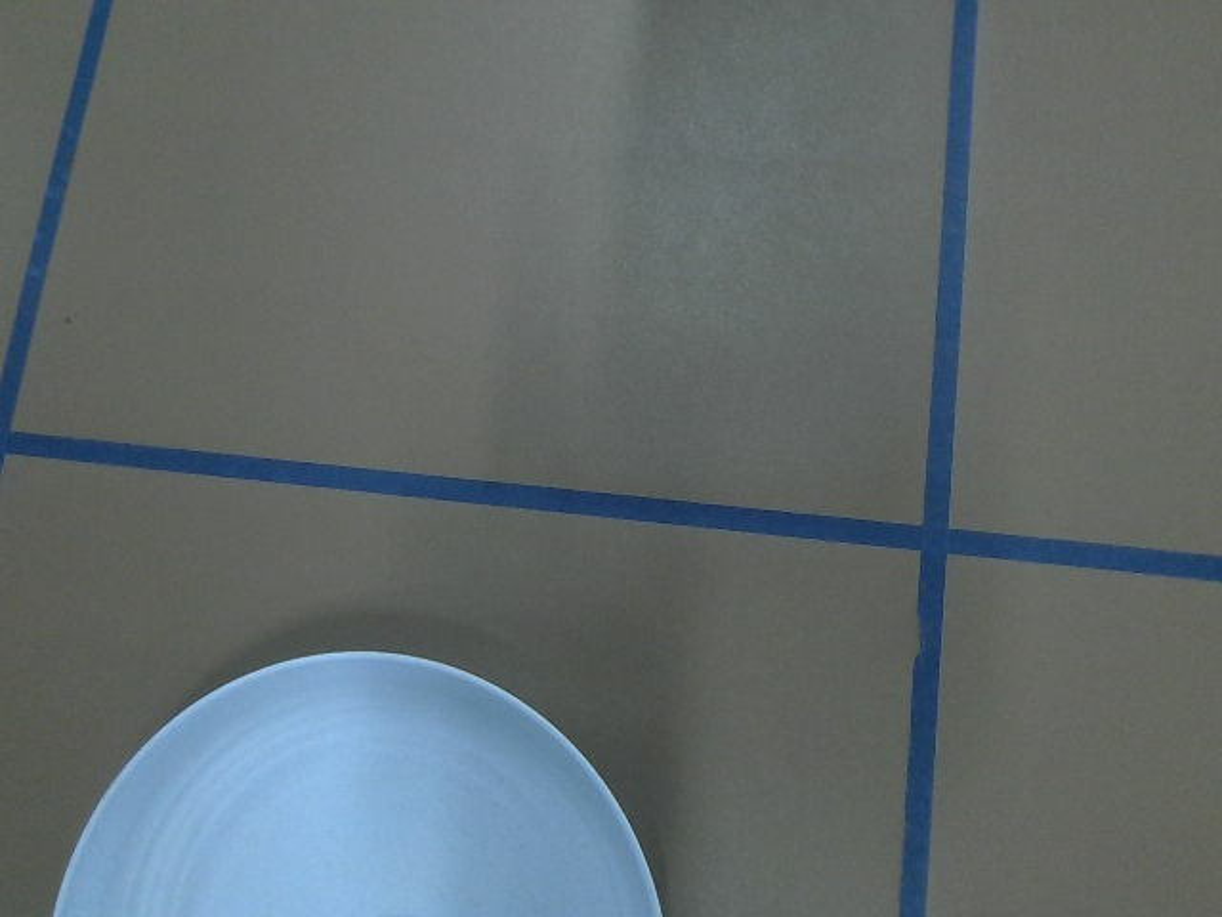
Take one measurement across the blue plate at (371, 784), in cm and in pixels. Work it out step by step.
Physical span: about 18.5 cm
Edges: (113, 785), (604, 785)
Apparent span = 604 - 113 = 491 px
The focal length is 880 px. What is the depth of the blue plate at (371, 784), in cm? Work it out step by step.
Distance from the camera = focal length * physical span / apparent span = 880 * 18.5 / 491 = 33.2 cm
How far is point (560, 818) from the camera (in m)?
0.338
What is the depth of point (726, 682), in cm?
35.2
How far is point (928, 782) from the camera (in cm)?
34.2
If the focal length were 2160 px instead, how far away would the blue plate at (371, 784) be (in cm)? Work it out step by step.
Distance from the camera = focal length * physical span / apparent span = 2160 * 18.5 / 491 = 81.4 cm
